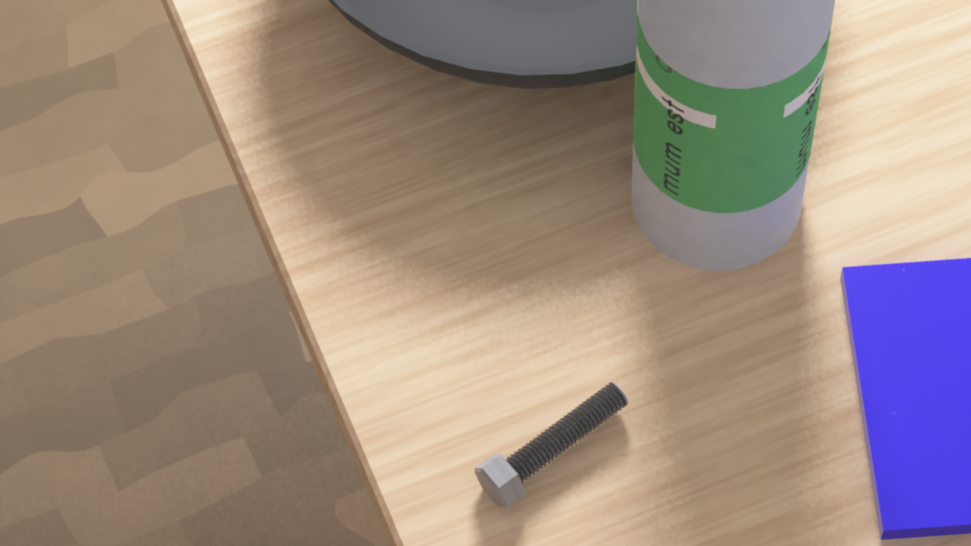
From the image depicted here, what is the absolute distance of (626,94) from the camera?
83.6cm

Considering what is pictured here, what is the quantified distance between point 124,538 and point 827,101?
1.019 meters

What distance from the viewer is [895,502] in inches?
29.46

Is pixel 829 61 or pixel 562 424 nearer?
pixel 562 424

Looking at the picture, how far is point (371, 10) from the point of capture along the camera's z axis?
83.1cm

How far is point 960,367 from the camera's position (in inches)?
30.33

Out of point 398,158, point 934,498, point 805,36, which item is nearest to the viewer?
point 805,36

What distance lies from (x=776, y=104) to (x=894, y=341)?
11.0 cm

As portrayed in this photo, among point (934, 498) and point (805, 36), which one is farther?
point (934, 498)

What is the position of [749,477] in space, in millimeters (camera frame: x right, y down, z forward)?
(87, 67, 763)

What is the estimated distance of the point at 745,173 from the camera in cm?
74.4

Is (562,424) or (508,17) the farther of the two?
(508,17)

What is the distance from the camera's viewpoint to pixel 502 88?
0.840 metres

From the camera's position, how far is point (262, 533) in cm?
173.3

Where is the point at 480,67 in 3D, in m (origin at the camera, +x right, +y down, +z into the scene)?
(-0.002, -0.070, 0.784)

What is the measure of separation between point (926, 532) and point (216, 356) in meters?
1.115

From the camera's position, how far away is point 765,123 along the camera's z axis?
719mm

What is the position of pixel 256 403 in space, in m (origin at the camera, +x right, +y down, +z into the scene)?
(-0.177, 0.101, 1.785)

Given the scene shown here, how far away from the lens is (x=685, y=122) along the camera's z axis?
724 millimetres

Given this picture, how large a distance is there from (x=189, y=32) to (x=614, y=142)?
0.164 m

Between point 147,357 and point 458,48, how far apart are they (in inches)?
40.04

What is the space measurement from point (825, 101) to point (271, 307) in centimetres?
103.8

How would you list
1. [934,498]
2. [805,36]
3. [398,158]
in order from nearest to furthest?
[805,36]
[934,498]
[398,158]
